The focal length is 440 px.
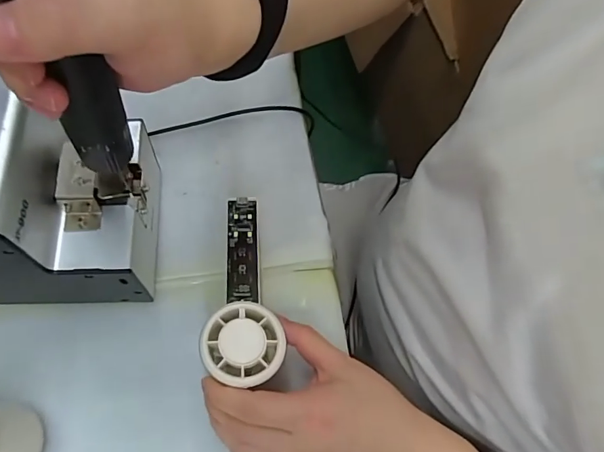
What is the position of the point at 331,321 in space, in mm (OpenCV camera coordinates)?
(20, 78, 356)

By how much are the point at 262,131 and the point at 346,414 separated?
0.260m

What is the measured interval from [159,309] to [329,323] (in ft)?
0.453

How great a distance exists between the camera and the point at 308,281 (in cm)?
36.7

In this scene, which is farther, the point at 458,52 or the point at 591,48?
the point at 458,52

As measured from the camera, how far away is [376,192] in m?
0.581

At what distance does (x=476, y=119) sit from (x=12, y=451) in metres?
0.376

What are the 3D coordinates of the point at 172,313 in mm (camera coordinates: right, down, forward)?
(-108, 73, 344)

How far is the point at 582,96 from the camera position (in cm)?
22.9

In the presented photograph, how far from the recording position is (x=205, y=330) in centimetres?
28.5

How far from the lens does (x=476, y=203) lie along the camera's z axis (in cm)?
28.8

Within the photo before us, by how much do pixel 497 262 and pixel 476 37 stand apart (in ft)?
2.378

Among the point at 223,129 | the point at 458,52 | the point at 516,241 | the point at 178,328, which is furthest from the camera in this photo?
the point at 458,52

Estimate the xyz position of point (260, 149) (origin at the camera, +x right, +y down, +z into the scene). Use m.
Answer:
(-0.042, -0.069, 0.412)

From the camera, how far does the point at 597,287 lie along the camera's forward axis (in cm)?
23.1

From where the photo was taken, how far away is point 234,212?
13.67 inches

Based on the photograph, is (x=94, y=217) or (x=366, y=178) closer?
(x=94, y=217)

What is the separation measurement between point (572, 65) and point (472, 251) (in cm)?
10.9

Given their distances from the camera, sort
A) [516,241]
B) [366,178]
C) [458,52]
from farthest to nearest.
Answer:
[458,52]
[366,178]
[516,241]

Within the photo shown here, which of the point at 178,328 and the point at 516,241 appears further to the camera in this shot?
the point at 178,328

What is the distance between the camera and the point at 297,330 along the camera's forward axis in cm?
31.2

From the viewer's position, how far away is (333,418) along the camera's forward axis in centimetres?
26.0

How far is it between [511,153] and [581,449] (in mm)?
158
